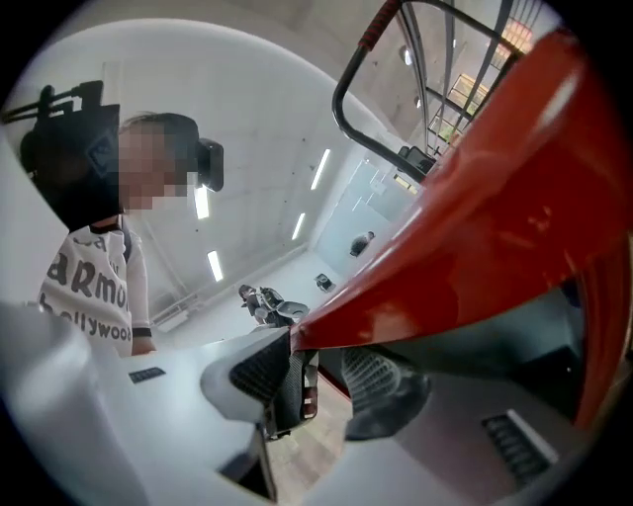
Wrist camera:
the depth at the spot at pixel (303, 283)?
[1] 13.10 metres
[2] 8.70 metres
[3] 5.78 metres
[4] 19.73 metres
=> [3] 5.78 metres
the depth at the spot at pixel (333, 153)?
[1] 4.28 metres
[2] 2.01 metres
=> [1] 4.28 metres
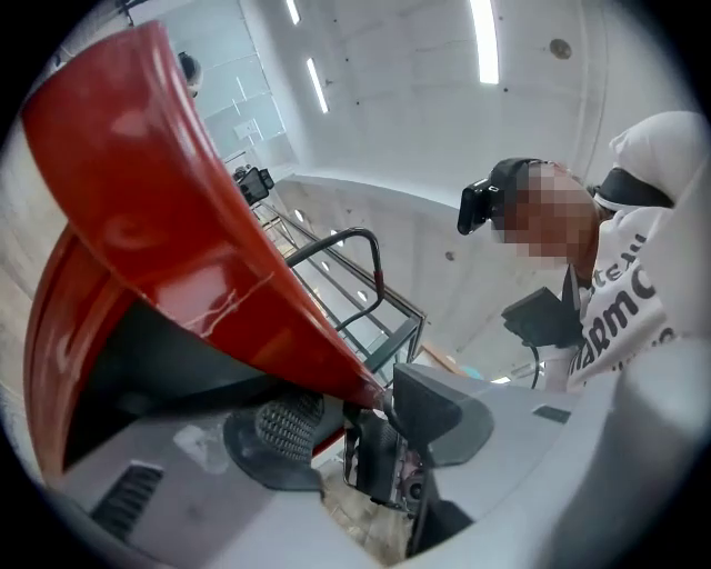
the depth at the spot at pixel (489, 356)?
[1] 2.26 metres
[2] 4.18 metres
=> [2] 4.18 metres
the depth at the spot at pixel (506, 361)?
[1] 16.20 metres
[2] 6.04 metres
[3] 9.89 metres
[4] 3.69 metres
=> [4] 3.69 metres
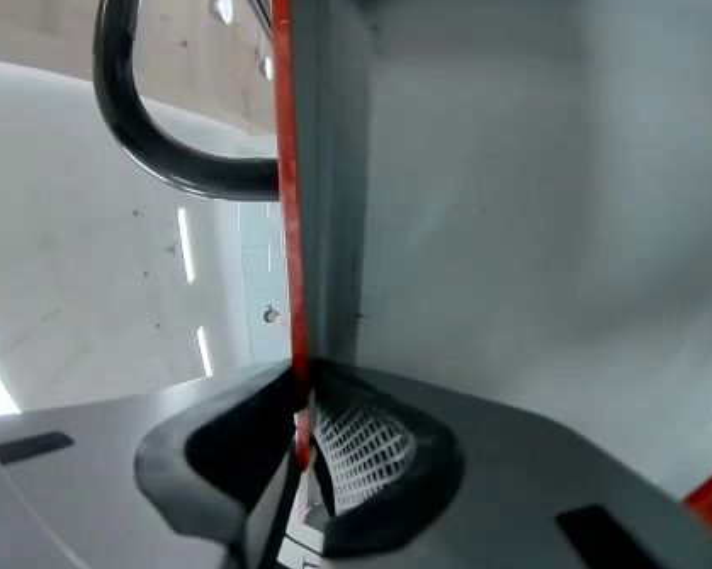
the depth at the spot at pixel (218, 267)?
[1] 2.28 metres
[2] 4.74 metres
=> [2] 4.74 metres
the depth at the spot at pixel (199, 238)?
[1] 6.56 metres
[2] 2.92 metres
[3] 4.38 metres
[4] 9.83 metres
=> [3] 4.38 metres
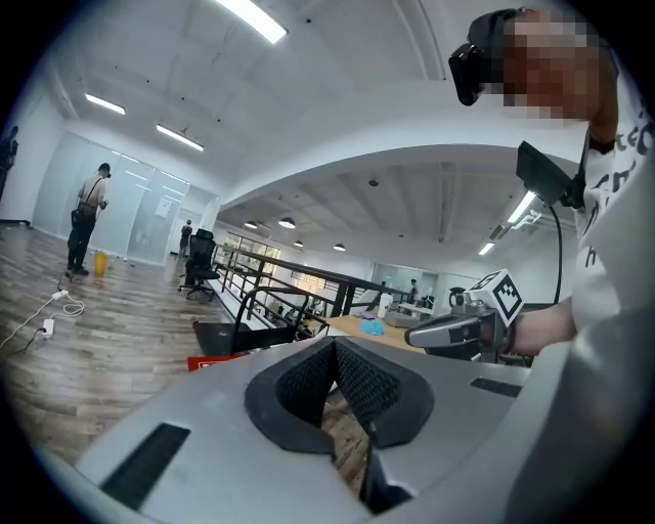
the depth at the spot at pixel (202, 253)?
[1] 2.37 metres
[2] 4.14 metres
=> [1] 2.37 metres
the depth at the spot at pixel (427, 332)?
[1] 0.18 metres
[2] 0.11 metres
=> [1] 0.18 metres
